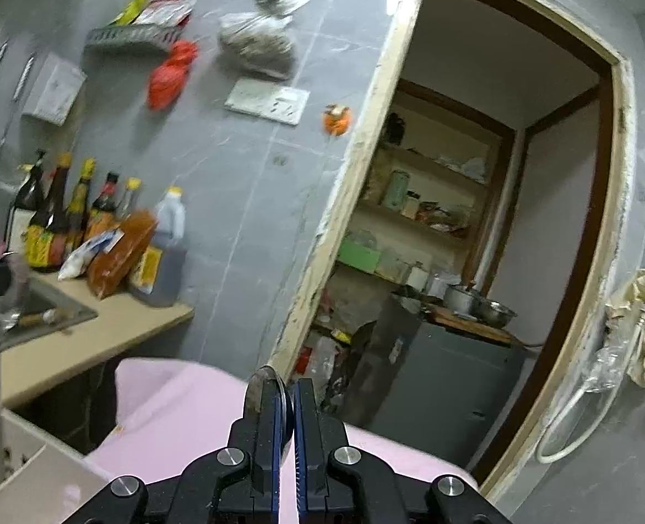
Say the depth of the surface at 394,57. Answer in centimeters.
68.1 centimeters
Say the depth of the surface at 319,181. Answer in centimeters.
70.2 centimeters
Say the depth of the surface at 475,431. Answer in centimeters.
109.3 centimeters
Say the depth of the surface at 140,275. Answer in centimeters.
63.0 centimeters
Say the depth of the surface at 142,374. Answer in centimeters.
42.0 centimeters
Say the depth of the surface at 497,481. Answer in centimeters.
71.4 centimeters
Let me know the depth of the surface at 135,435. Answer in centimeters.
27.9 centimeters
Give the 3D distance separating the surface at 142,374 and the surface at 135,435. Answer in centimeters.
15.7 centimeters
